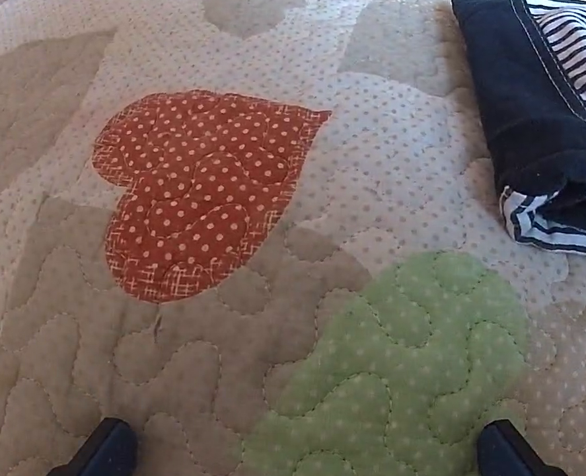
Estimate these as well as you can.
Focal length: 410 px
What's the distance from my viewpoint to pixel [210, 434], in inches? Pixel [210, 434] sits about 3.8 in away.
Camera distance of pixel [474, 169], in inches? I'd estimate 5.8 in.
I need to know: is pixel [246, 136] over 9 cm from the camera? yes
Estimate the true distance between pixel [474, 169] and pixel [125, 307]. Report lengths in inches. 5.3 in or so.
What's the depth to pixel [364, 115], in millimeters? 158 mm.
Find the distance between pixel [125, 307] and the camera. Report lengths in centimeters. 11.4 cm, roughly.
